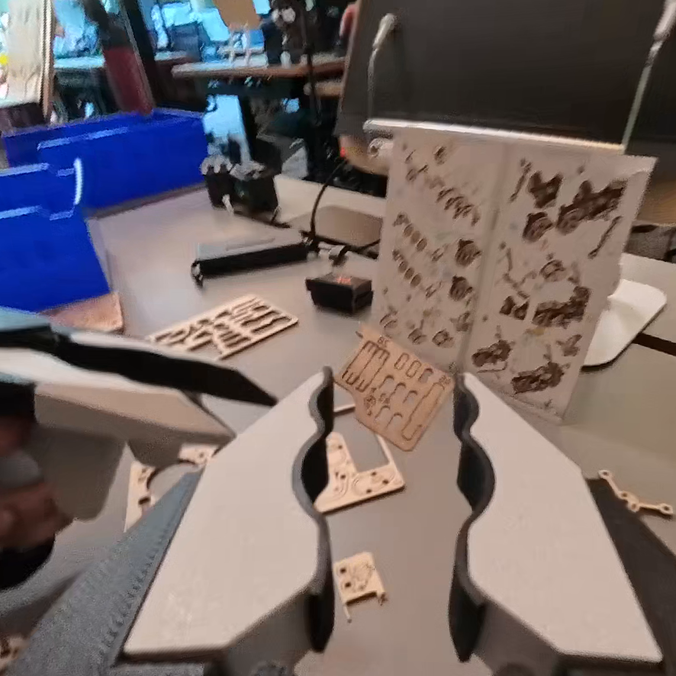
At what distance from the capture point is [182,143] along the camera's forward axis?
959mm

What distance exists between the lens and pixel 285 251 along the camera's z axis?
0.61 metres

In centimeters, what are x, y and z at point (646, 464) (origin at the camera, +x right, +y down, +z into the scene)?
(19.3, 7.9, 26.5)

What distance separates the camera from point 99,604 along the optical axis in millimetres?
68

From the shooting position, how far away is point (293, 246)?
607 millimetres

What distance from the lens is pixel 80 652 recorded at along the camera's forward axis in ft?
0.20

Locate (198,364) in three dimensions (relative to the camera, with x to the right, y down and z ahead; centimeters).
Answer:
(-6.1, 1.5, 22.6)

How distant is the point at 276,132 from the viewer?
10.488ft

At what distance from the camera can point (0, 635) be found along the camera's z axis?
0.786 feet

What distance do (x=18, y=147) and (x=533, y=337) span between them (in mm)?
998

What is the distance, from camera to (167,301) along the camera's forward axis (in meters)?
0.56

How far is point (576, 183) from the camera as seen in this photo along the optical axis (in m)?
0.29

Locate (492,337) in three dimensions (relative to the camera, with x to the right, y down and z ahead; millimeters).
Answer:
(114, 2, 339)
